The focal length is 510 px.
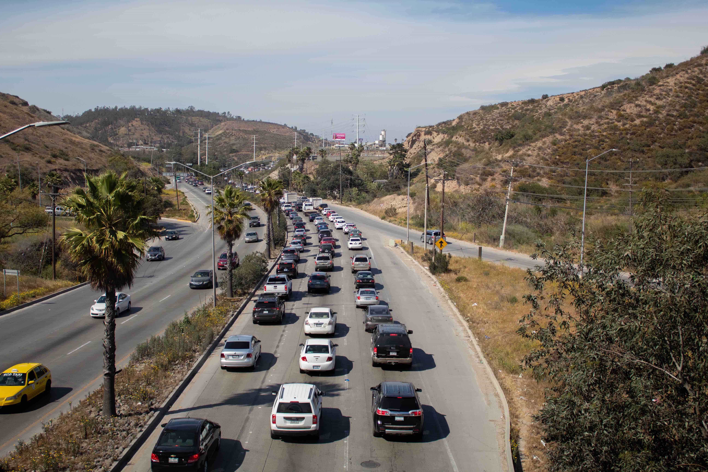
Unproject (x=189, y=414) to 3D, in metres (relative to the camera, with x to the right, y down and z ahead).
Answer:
(-5.19, 5.65, 15.99)

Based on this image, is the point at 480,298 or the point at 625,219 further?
the point at 625,219

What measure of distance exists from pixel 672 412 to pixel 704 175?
6941cm

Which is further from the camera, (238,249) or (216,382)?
(238,249)

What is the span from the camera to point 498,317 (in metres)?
28.7

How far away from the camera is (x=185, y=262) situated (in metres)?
50.9

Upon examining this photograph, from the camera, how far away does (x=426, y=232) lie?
52000 millimetres

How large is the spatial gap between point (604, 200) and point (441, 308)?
1801 inches

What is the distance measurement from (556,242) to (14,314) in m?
48.1

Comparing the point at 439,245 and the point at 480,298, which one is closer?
the point at 480,298

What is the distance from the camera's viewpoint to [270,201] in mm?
48906

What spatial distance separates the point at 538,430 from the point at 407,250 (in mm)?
38390

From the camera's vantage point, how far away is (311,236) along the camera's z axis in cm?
6619

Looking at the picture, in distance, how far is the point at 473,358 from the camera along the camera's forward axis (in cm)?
2242

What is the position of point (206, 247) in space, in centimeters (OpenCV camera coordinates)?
(-1747, 142, 5994)

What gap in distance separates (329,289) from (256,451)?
22156 millimetres

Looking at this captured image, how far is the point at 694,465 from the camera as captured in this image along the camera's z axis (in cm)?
898

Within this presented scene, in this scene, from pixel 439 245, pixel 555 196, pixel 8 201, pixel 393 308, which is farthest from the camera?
pixel 555 196

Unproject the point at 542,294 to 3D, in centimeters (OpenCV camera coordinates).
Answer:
(1229, 378, 3291)

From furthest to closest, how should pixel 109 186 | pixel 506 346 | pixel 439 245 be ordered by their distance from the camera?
pixel 439 245
pixel 506 346
pixel 109 186

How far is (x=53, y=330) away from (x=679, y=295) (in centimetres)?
2834

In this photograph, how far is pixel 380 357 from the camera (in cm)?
2002

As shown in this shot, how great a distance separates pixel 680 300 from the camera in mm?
8695
